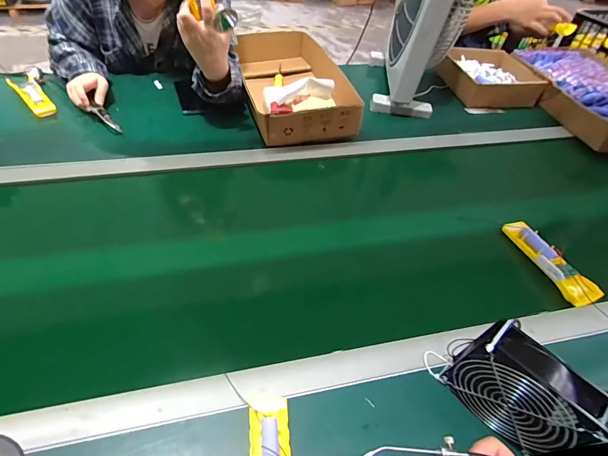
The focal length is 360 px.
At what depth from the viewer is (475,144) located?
79.8 centimetres

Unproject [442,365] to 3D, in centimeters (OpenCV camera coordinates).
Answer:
(17.3, 17.4, 47.6)

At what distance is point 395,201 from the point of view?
1870 millimetres

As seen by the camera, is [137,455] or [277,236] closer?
[137,455]

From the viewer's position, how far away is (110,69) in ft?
2.885

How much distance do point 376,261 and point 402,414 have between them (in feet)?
1.229

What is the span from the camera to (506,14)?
1.145 m

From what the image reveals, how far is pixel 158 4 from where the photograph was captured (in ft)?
2.583

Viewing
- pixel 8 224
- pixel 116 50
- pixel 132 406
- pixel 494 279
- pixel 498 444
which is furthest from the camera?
pixel 116 50

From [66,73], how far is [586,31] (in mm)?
1402

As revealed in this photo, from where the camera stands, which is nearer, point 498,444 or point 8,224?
point 498,444

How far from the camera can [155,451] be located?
1.233 ft

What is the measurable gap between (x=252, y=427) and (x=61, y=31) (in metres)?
0.931

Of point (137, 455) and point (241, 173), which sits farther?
point (241, 173)

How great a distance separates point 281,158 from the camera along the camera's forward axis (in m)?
0.757

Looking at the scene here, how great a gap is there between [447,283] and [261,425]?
45.9 centimetres

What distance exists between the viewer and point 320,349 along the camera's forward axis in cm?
85.8

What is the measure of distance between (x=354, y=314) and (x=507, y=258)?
328 millimetres

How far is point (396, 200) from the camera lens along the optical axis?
186.6 cm

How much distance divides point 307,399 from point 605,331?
1.359ft

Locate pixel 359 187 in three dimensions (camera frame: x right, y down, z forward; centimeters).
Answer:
(15.2, -11.5, 104.4)

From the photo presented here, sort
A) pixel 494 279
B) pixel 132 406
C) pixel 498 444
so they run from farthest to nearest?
pixel 494 279 > pixel 132 406 > pixel 498 444

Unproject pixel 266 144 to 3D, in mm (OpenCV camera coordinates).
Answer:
(-80, -173, 746)
